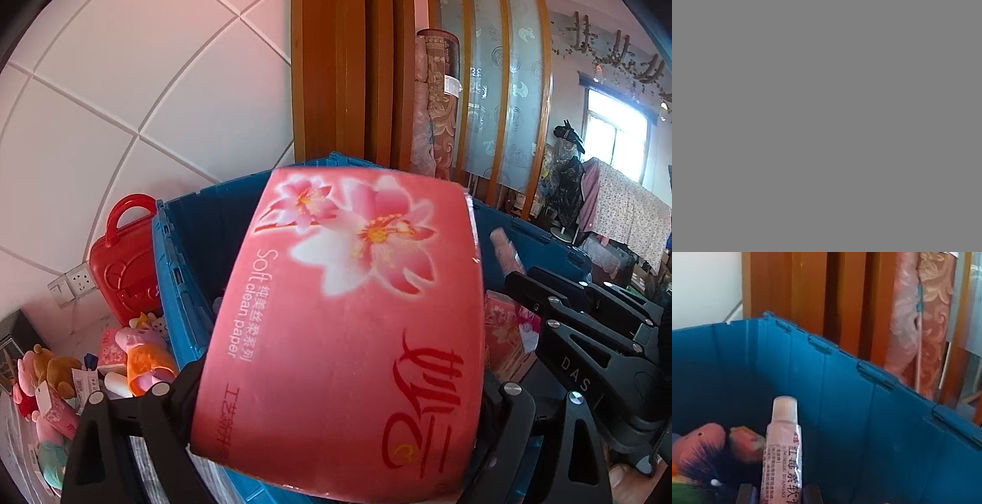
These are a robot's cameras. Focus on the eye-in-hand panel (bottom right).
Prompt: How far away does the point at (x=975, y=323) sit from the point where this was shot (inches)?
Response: 50.1 inches.

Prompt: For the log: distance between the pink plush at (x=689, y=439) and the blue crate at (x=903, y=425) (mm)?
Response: 371 millimeters.

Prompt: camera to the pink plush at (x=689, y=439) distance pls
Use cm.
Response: 47.7 centimeters.

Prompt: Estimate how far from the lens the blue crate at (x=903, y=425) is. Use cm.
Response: 32.9 centimeters.

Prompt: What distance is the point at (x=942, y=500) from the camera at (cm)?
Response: 27.8 centimeters.

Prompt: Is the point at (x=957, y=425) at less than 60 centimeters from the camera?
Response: Yes.

